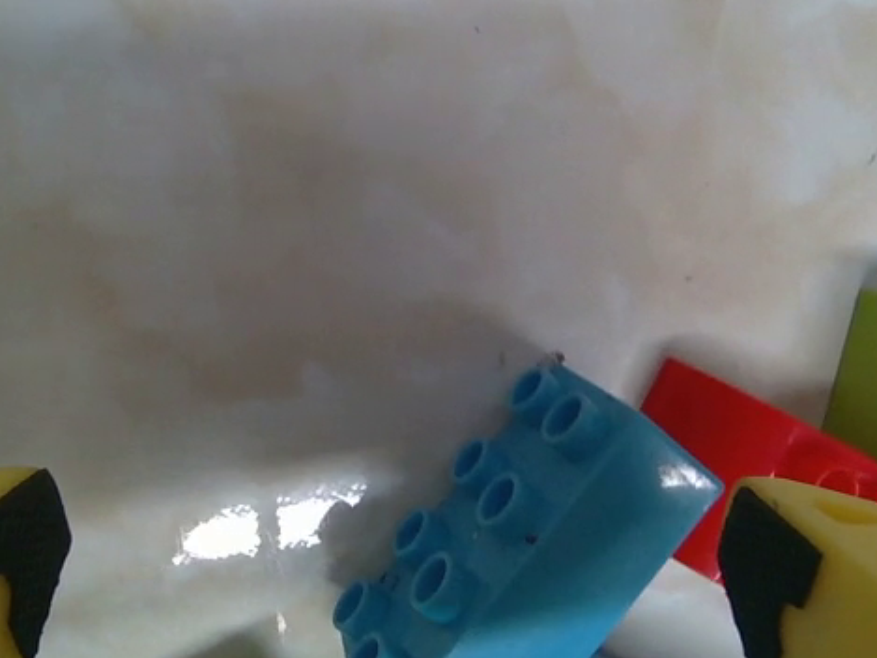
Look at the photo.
In a list sorted by decreasing x-coordinate, would an object exactly at the image centre come after or before the red lego at (752, 442)? Answer: After
To bring the red lego at (752, 442) into the middle of the view after focusing on the tilted blue lego at (528, 554), should I tell the operator to pan right or left? Answer: Right
Suppose the photo is turned upside down. Does the tilted blue lego at (528, 554) end up nearer the bottom than the red lego at (752, 442)? Answer: No
Suppose you tipped the photo onto its side so its top edge faced right. Which of the tilted blue lego at (528, 554) or the red lego at (752, 442) would sit nearer the right edge? Answer: The red lego
